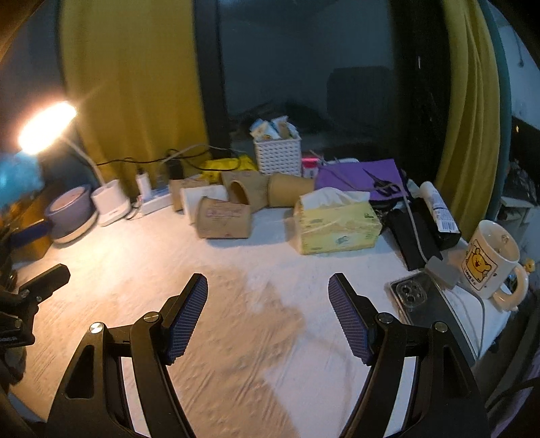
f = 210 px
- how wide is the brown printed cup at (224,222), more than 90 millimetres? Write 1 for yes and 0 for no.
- 0
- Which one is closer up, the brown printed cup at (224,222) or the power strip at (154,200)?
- The brown printed cup.
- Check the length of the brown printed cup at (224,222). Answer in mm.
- Roughly 86 millimetres.
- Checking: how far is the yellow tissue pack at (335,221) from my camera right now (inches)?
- Roughly 10.9 inches.
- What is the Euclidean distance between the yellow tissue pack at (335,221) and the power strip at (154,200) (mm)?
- Roughly 399 millimetres.
